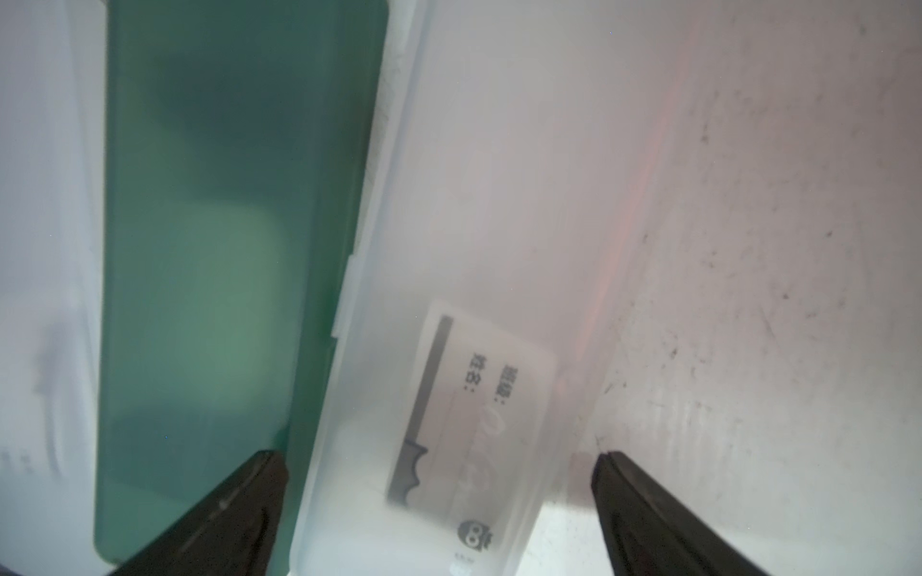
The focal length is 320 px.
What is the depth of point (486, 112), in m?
0.103
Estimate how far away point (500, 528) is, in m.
0.116
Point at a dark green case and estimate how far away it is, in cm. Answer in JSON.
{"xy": [224, 249], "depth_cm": 10.0}
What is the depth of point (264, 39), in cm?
9.0
